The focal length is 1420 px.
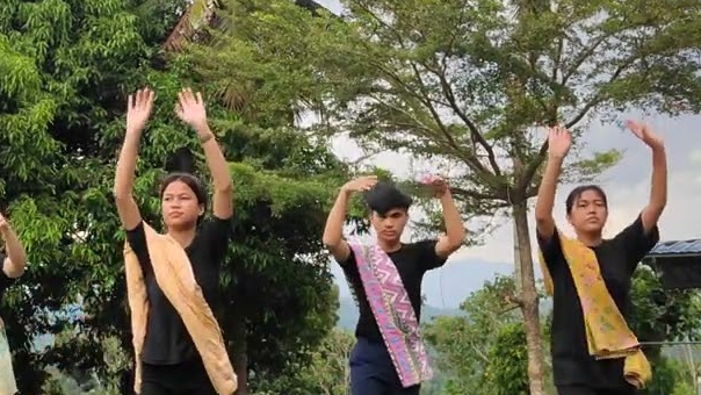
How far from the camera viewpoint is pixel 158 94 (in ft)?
71.9

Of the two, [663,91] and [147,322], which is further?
[663,91]

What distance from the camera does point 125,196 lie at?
237 inches

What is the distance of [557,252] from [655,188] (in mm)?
539

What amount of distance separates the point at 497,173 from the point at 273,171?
327cm

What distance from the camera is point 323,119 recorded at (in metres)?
20.8

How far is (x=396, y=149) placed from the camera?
20529 mm

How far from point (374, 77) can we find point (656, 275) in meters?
6.42

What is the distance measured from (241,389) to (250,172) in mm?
5582

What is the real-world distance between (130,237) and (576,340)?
2185 millimetres

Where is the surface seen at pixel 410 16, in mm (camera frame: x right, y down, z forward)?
(788, -2409, 19255)

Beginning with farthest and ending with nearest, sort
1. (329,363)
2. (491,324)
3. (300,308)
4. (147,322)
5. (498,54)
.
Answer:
1. (329,363)
2. (491,324)
3. (300,308)
4. (498,54)
5. (147,322)

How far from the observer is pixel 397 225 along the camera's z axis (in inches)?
299

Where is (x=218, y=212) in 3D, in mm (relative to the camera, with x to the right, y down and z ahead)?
(-567, 62, 6112)

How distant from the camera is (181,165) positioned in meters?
21.7

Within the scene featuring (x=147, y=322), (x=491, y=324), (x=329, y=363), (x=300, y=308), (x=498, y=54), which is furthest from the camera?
(x=329, y=363)

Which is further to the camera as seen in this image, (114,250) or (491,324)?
(491,324)

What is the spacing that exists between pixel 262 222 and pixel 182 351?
1623 centimetres

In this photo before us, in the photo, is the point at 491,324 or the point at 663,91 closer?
the point at 663,91

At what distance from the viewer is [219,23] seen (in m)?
23.8

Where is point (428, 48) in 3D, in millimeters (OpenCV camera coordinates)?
(1008, -1936, 18740)

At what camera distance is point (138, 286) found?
620cm

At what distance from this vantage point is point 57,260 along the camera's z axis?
798 inches
